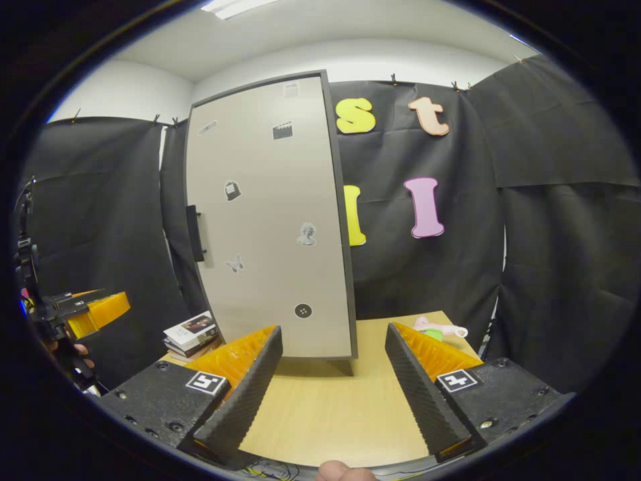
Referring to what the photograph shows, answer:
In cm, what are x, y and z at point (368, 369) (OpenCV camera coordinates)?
(14.9, 47.1, 56.0)

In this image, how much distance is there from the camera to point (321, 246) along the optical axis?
0.46 meters

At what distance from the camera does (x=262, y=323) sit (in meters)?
0.50

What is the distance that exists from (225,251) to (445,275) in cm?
95.3

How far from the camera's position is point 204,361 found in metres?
0.09

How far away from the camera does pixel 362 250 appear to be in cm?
97.6

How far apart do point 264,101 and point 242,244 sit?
410mm

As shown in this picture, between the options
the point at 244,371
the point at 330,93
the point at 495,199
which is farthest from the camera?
the point at 495,199

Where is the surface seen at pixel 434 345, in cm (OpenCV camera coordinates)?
(6.7, 7.0, 9.9)

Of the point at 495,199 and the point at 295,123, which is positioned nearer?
the point at 295,123

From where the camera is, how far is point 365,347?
694mm

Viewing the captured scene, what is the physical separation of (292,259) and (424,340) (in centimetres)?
38.3

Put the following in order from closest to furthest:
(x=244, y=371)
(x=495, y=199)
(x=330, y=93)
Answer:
(x=244, y=371), (x=330, y=93), (x=495, y=199)

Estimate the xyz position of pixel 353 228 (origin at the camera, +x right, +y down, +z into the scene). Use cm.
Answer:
(15.1, -6.5, 97.2)

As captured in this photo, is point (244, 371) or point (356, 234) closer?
point (244, 371)

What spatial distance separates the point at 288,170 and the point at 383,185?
622 millimetres

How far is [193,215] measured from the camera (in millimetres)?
472

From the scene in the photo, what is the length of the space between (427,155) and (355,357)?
1.00 metres

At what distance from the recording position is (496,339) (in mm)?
823

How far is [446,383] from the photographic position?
2.28 inches

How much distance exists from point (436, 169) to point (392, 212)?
330 millimetres

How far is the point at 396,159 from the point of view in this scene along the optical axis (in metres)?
0.91

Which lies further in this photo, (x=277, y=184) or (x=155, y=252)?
(x=155, y=252)
